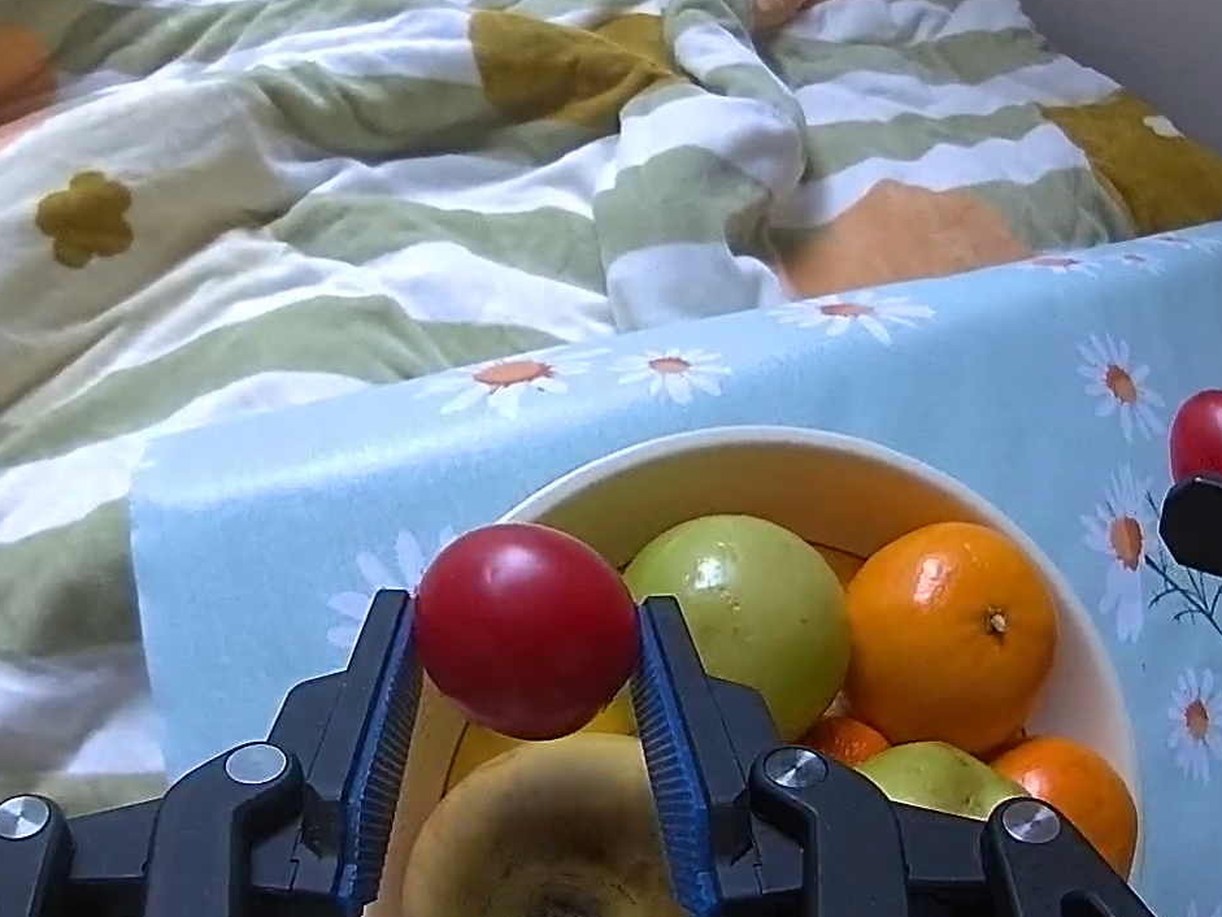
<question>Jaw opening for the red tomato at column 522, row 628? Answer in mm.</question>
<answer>approx. 31 millimetres</answer>
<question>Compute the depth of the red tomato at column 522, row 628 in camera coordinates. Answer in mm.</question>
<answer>approx. 103 millimetres</answer>
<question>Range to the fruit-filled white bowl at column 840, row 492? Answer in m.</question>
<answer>approx. 0.195 metres</answer>
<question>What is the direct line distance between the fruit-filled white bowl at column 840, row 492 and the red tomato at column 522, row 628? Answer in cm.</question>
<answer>approx. 12.2 centimetres</answer>
